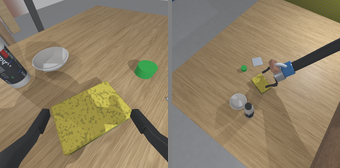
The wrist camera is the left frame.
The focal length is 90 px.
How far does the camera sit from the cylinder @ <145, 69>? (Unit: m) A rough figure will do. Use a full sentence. The distance between the lens and the cylinder @ <145, 69> is 0.18m.
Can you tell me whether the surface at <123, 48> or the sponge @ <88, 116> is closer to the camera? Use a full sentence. Out of the surface at <123, 48> and the sponge @ <88, 116>, closest to the camera is the sponge @ <88, 116>.
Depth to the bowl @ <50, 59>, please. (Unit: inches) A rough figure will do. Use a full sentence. The distance between the lens and the bowl @ <50, 59> is 10in.
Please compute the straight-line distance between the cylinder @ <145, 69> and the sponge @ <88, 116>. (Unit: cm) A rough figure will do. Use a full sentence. The distance separating the cylinder @ <145, 69> and the sponge @ <88, 116> is roughly 14cm.
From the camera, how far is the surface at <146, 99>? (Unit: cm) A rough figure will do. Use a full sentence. The camera sees the surface at <146, 99> at a depth of 16cm.
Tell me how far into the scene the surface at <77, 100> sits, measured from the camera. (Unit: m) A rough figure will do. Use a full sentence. In camera coordinates, the surface at <77, 100> has a depth of 0.14m.
